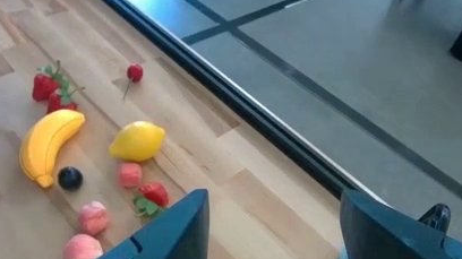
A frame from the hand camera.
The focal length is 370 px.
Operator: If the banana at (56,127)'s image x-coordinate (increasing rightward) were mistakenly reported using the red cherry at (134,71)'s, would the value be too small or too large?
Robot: Too large
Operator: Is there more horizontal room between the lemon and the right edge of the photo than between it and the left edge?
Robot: Yes
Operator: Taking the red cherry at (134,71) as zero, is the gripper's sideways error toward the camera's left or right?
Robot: Right
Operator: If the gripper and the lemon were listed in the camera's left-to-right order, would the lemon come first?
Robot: Yes
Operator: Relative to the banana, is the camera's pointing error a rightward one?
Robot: Yes
